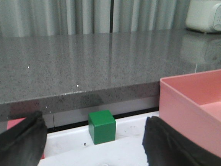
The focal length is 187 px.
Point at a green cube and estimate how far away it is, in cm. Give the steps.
Location: (102, 127)
Opposite edges: (99, 111), (105, 142)
Size in pixels = sqrt((105 - 99)**2 + (142 - 111)**2) = 32 px
True size ~ 6.6 cm
Depth = focal length * true size / size in pixels = 187 * 6.6 / 32 = 38.6 cm
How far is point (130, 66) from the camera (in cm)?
55.6
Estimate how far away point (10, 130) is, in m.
0.08
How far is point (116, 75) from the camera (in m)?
0.49
